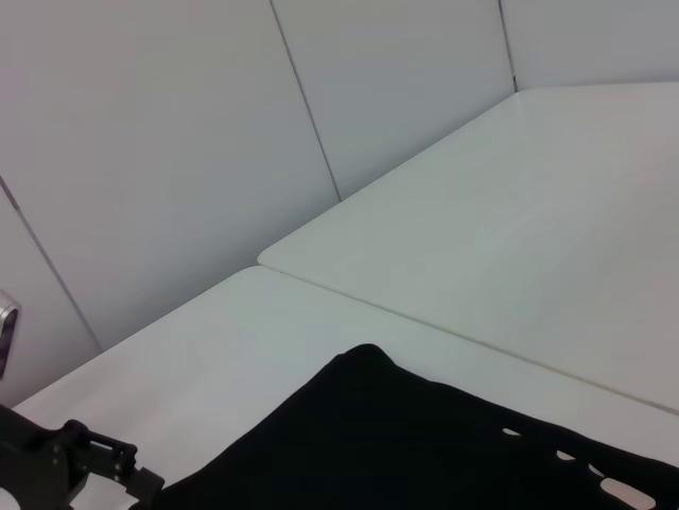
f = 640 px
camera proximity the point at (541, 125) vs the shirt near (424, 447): The shirt near (424, 447)
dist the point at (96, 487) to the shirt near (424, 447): 28.2 cm
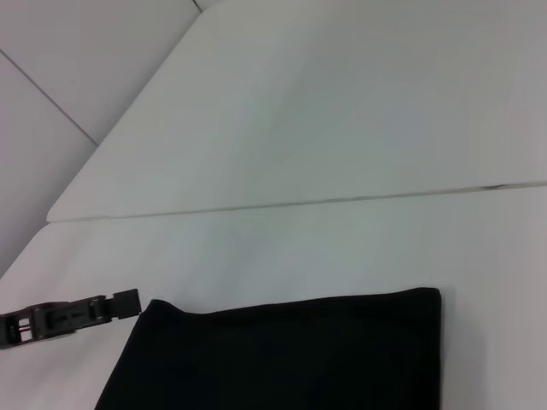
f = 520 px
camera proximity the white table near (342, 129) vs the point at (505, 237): The point at (505, 237)
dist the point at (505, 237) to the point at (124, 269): 40.8 cm
